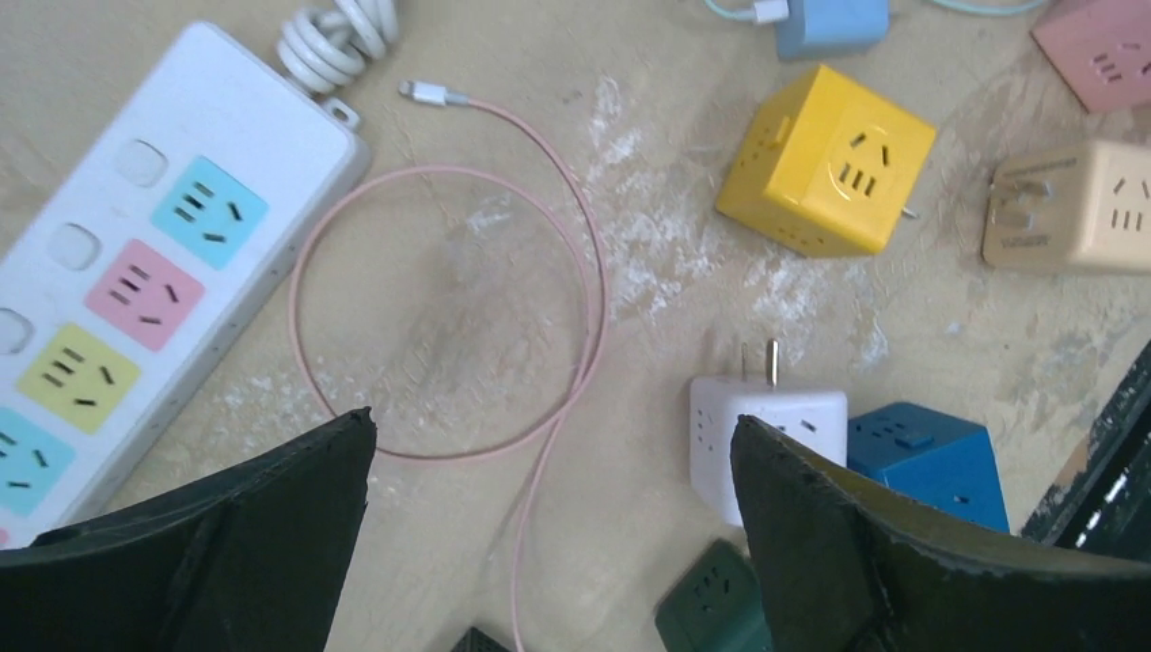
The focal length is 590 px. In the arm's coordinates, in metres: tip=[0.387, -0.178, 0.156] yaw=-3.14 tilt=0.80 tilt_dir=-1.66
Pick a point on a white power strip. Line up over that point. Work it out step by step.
White power strip: at (145, 265)
Spot straight below the gripper: (537, 366)
Offset right in the picture ≈ -0.157 m
Offset up in the picture ≈ 0.045 m
Picture right, in the arm's axes = (cos(yaw), sin(yaw)) = (cos(-3.14), sin(-3.14)) = (-1.000, -0.002)
Picture up, in the arm's axes = (-sin(yaw), cos(yaw)) = (0.002, -1.000)
Move = offset right · picture right + offset up · picture up = -0.157 · (-1.000, -0.002) + 0.045 · (0.002, -1.000) = (0.157, -0.045) m
Goal = tip + move = (0.387, -0.178) + (0.157, -0.045) = (0.544, -0.223) m
Distance to move = √(0.157² + (-0.045)²) = 0.163 m
Lined up before moving (within 0.02 m)? 0.163 ≥ 0.02, so no
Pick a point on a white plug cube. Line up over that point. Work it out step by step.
White plug cube: at (1068, 207)
Spot straight below the gripper: (537, 366)
Offset right in the picture ≈ 0.240 m
Offset up in the picture ≈ 0.077 m
Picture right, in the arm's axes = (cos(yaw), sin(yaw)) = (cos(-3.14), sin(-3.14)) = (-1.000, -0.002)
Picture up, in the arm's axes = (-sin(yaw), cos(yaw)) = (0.002, -1.000)
Move = offset right · picture right + offset up · picture up = 0.240 · (-1.000, -0.002) + 0.077 · (0.002, -1.000) = (-0.240, -0.077) m
Goal = tip + move = (0.387, -0.178) + (-0.240, -0.077) = (0.147, -0.255) m
Distance to move = √((-0.240)² + (-0.077)²) = 0.252 m
Lined up before moving (within 0.02 m)? 0.252 ≥ 0.02, so no
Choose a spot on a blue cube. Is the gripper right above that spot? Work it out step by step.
Blue cube: at (832, 27)
Spot straight below the gripper: (537, 366)
Offset right in the picture ≈ 0.132 m
Offset up in the picture ≈ 0.158 m
Picture right, in the arm's axes = (cos(yaw), sin(yaw)) = (cos(-3.14), sin(-3.14)) = (-1.000, -0.002)
Picture up, in the arm's axes = (-sin(yaw), cos(yaw)) = (0.002, -1.000)
Move = offset right · picture right + offset up · picture up = 0.132 · (-1.000, -0.002) + 0.158 · (0.002, -1.000) = (-0.132, -0.158) m
Goal = tip + move = (0.387, -0.178) + (-0.132, -0.158) = (0.255, -0.336) m
Distance to move = √((-0.132)² + (-0.158)²) = 0.206 m
Lined up (within 0.02 m)? 0.206 ≥ 0.02, so no
